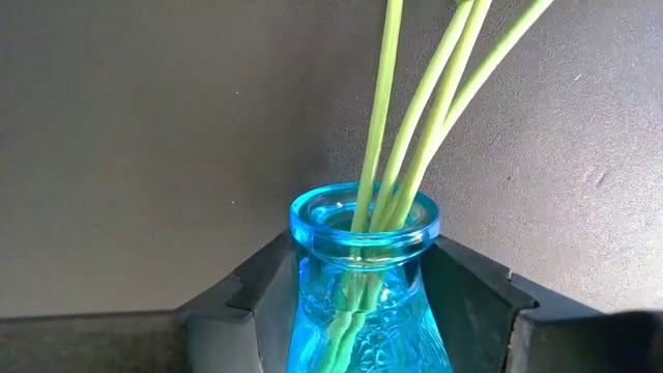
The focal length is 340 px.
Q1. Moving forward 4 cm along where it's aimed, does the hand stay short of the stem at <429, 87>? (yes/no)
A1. no

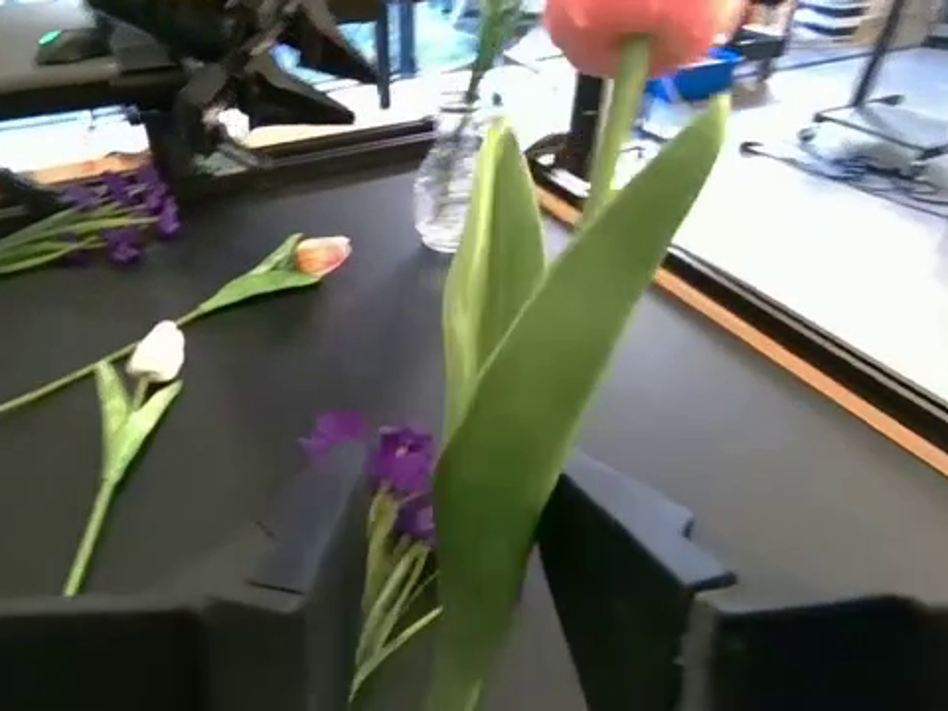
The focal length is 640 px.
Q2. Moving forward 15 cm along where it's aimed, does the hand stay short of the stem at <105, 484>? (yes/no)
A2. yes

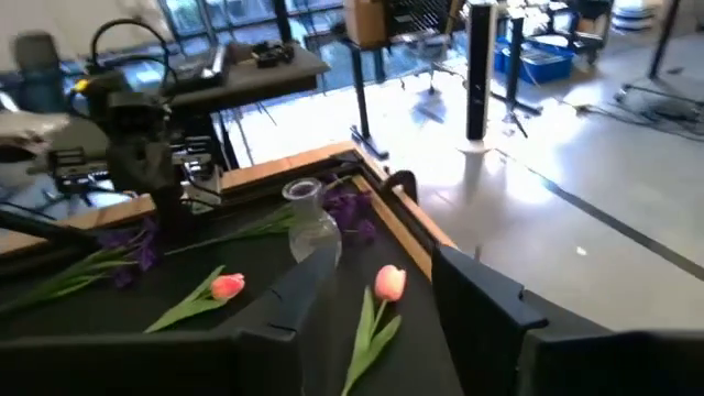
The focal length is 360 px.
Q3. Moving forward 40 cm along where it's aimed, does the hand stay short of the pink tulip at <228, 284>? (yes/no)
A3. no

